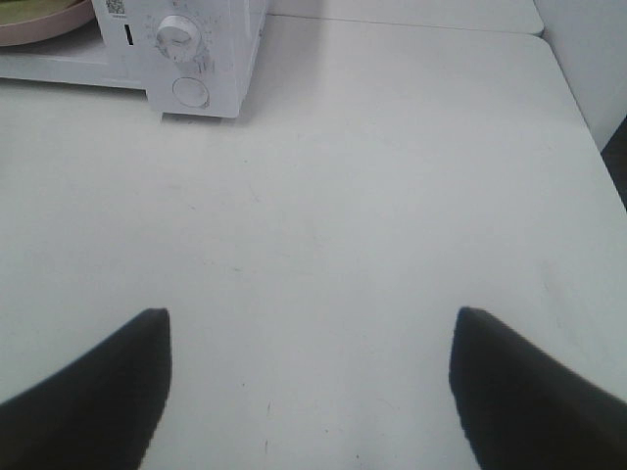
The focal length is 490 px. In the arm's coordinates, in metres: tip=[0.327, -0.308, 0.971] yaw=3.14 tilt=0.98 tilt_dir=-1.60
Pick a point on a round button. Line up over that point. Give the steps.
Round button: pixel (190, 92)
Spot straight below the gripper: below the picture
Error right in the picture ≈ -0.108 m
Error up in the picture ≈ 0.344 m
Picture right, in the arm's axes = (cos(yaw), sin(yaw)) = (cos(3.14), sin(3.14)) = (-1.000, 0.002)
Picture up, in the arm's axes = (-sin(yaw), cos(yaw)) = (-0.002, -1.000)
Move = error right · picture right + error up · picture up = -0.108 · (-1.000, 0.002) + 0.344 · (-0.002, -1.000) = (0.107, -0.344) m
New position = tip + move = (0.327, -0.308) + (0.107, -0.344) = (0.434, -0.652) m
Length of the move = √(0.107² + (-0.344)²) = 0.360 m
Lined up before the move (within 0.02 m)? 0.360 ≥ 0.02, so no
